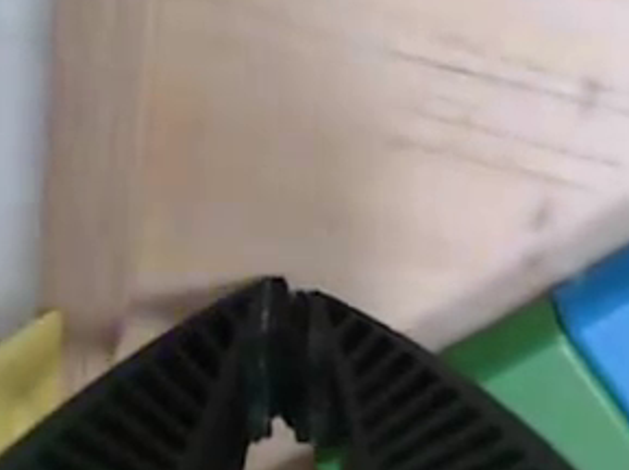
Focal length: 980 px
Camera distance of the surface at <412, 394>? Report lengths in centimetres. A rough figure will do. about 10 cm
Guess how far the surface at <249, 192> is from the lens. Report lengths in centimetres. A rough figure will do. about 11 cm
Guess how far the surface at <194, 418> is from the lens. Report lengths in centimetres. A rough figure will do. about 10 cm
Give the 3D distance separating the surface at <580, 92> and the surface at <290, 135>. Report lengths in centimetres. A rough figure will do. about 3 cm
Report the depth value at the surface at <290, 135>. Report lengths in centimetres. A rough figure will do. about 11 cm
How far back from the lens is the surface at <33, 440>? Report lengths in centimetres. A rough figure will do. about 9 cm
